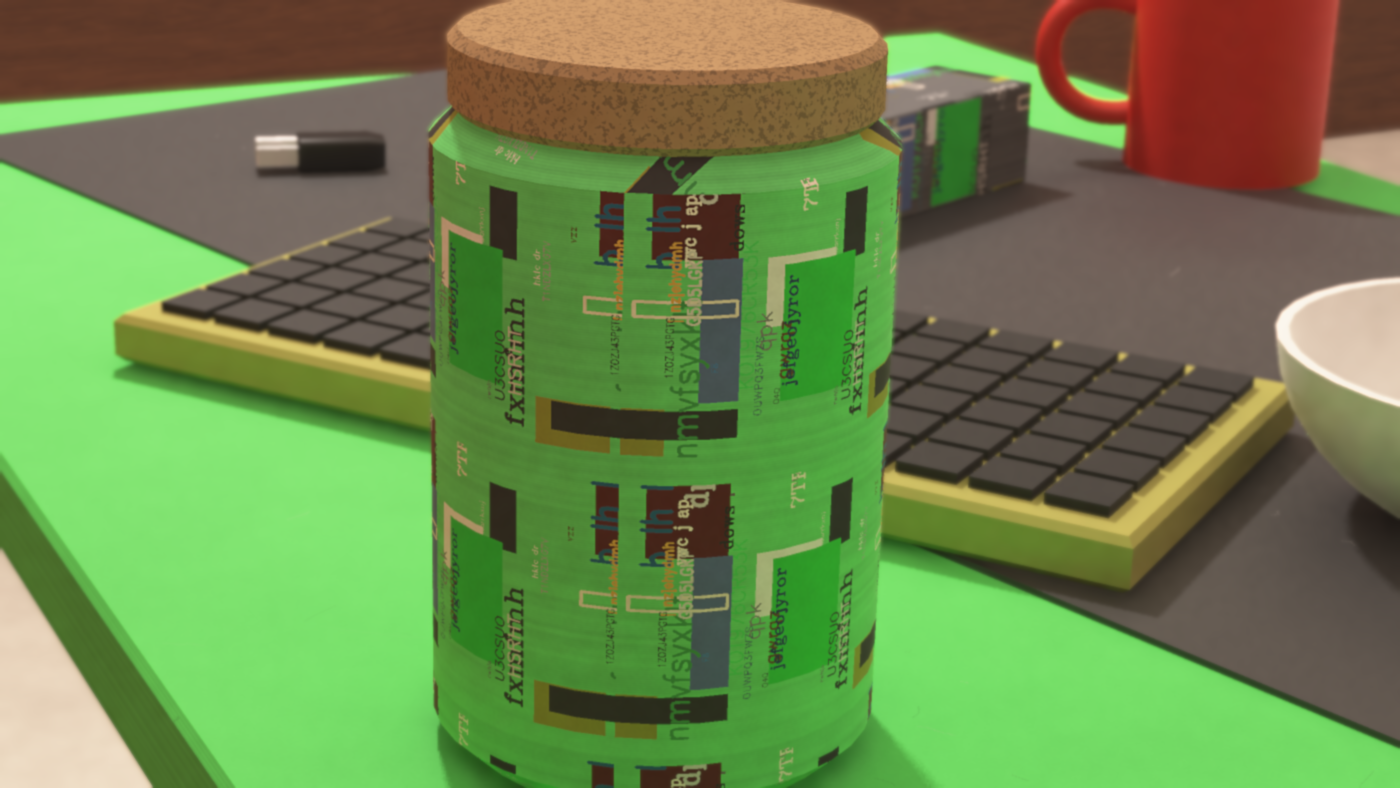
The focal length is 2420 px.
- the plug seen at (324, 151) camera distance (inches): 35.0
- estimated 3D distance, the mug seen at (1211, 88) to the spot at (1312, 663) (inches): 16.6
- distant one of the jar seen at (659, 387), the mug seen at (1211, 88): mug
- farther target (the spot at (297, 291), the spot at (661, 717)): spot at (297, 291)
